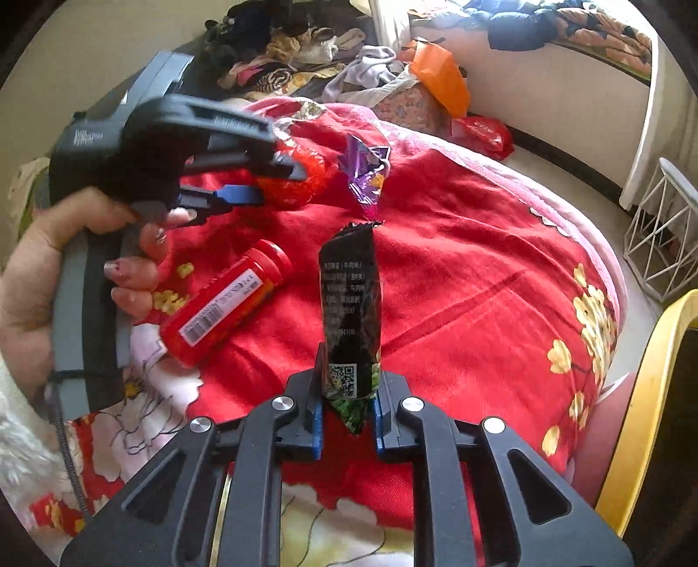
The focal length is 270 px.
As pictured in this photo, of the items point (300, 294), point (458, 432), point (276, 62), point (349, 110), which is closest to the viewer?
point (458, 432)

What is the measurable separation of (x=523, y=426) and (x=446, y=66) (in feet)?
4.79

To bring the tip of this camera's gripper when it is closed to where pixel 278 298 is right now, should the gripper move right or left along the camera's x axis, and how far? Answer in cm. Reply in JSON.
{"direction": "left", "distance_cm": 4.4}

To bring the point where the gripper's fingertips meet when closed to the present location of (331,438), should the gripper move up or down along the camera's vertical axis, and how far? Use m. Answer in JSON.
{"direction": "down", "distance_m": 0.031}

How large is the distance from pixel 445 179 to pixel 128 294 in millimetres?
228

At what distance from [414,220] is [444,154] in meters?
0.07

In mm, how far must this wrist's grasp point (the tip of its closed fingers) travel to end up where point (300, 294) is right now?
54

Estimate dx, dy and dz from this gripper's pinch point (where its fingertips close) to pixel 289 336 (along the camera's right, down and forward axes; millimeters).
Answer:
(-34, -8, 15)

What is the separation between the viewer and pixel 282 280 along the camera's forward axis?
166mm

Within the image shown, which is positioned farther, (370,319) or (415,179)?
(415,179)

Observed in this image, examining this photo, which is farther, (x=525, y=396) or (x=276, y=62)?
(x=276, y=62)

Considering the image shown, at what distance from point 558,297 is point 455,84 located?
4.568ft

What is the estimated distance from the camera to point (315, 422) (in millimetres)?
75

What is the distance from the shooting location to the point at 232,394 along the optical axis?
12.7 centimetres

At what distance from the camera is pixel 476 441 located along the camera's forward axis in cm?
6.5

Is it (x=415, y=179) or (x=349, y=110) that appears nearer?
(x=415, y=179)

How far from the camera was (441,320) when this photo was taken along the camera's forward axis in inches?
5.16

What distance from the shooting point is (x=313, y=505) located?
0.288 feet

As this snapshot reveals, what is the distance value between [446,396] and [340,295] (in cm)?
7.3

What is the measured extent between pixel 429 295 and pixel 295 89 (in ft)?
5.37

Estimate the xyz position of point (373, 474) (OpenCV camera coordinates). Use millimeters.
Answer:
(11, 81, 94)

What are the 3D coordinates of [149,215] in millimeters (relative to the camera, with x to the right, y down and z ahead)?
(-101, -36, 106)

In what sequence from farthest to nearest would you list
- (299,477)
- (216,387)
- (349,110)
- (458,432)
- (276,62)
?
1. (276,62)
2. (349,110)
3. (216,387)
4. (299,477)
5. (458,432)

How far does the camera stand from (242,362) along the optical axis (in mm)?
137

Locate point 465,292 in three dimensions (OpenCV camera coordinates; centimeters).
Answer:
(6.5, 0.4, 13.8)

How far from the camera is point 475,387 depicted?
0.11 metres

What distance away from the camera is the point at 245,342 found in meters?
0.15
